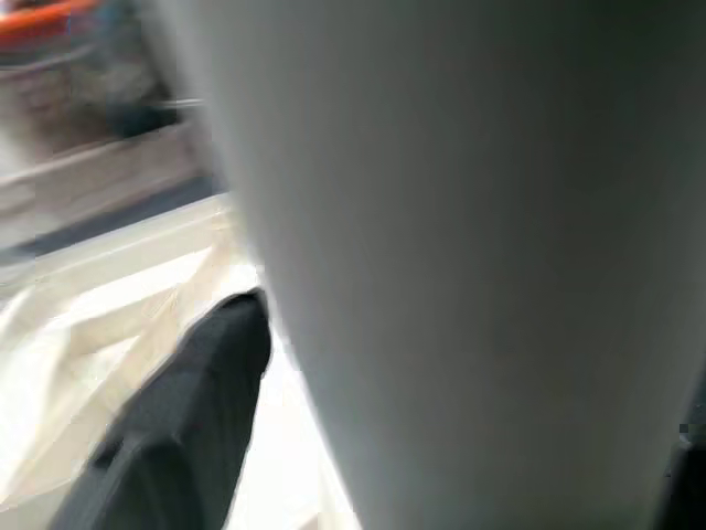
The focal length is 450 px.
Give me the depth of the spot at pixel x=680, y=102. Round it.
4 centimetres
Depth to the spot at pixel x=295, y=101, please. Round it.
4 centimetres
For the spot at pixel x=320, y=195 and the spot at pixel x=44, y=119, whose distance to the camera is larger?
the spot at pixel x=44, y=119
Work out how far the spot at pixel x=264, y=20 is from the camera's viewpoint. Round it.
4 centimetres
